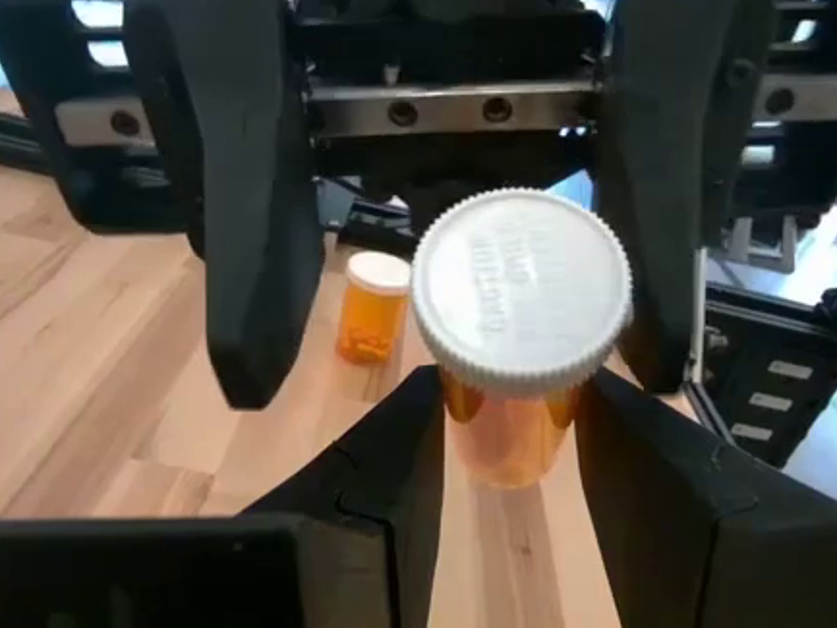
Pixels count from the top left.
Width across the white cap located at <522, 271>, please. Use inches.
0.9 in
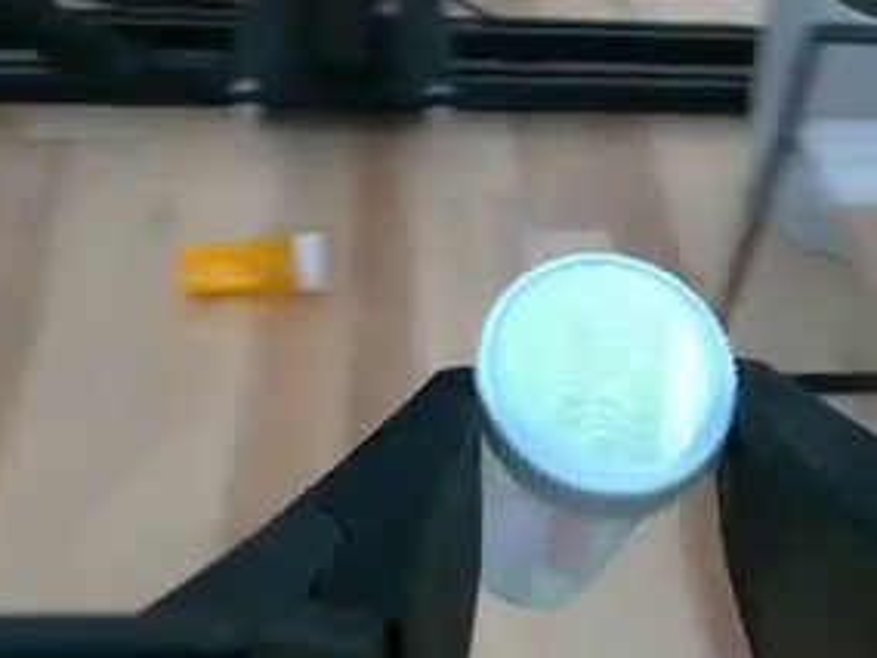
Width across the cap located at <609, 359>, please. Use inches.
0.9 in
